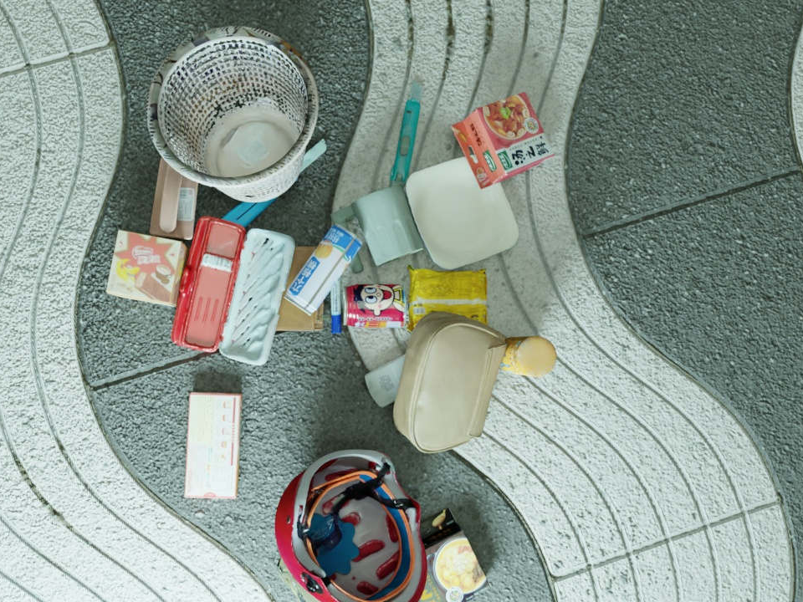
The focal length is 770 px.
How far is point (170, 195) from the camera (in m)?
1.117
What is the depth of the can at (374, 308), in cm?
116.6
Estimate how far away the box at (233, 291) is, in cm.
115.1
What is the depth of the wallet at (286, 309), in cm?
117.4
